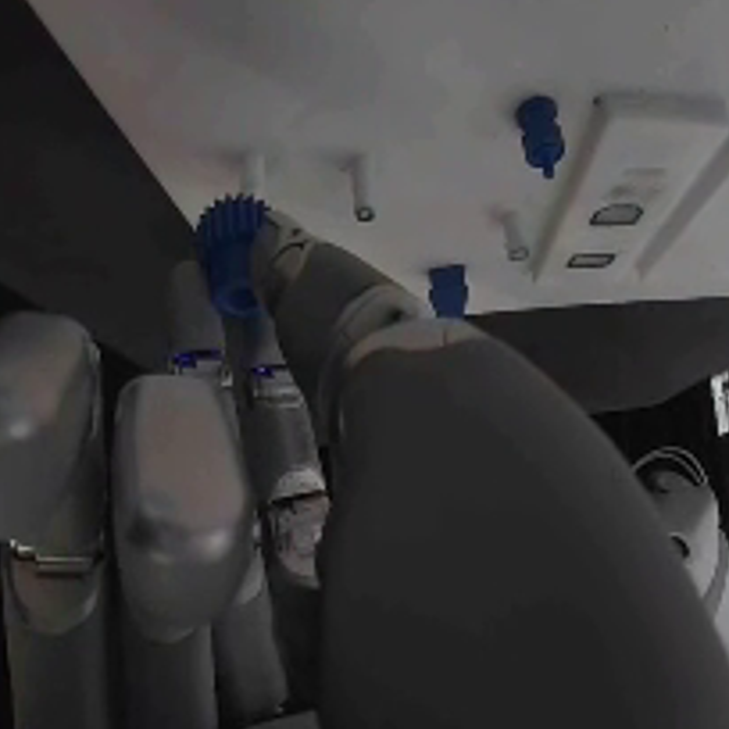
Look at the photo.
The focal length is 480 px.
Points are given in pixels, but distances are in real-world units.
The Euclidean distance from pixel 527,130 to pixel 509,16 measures 37 millimetres.
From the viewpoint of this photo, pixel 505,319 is 332 millimetres away.
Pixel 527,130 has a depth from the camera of 149 millimetres.
